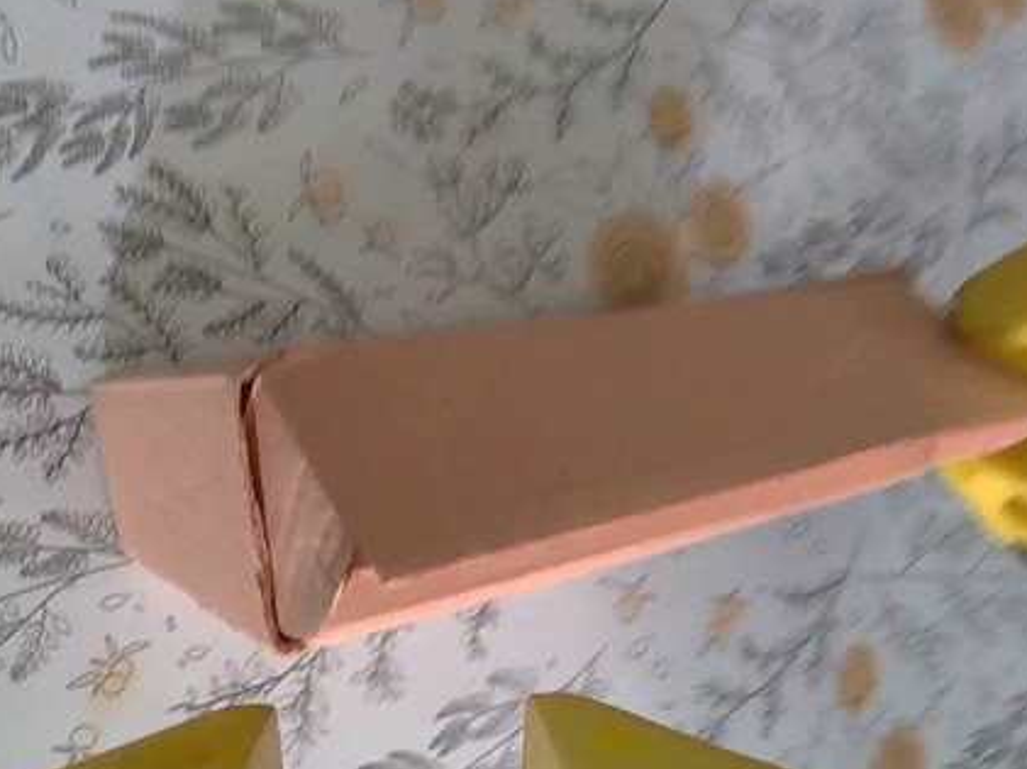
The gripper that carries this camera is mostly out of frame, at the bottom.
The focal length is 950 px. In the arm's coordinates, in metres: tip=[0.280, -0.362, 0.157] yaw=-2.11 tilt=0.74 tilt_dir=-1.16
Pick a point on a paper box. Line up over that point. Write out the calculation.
Paper box: pixel (325, 494)
Where the gripper would land: (115, 623)
Offset right in the image ≈ 0.001 m
Offset up in the image ≈ 0.026 m
Image right, in the arm's axes = (cos(yaw), sin(yaw)) = (cos(-2.11), sin(-2.11)) = (-0.513, -0.858)
Image up, in the arm's axes = (-sin(yaw), cos(yaw)) = (0.858, -0.513)
Move = offset right * image right + offset up * image up = 0.001 * (-0.513, -0.858) + 0.026 * (0.858, -0.513) = (0.022, -0.014) m
New position = tip + move = (0.280, -0.362) + (0.022, -0.014) = (0.302, -0.376) m
Distance to move = sqrt(0.022^2 + (-0.014)^2) = 0.026 m
Lined up to begin with (within 0.02 m)? 0.026 >= 0.02, so no
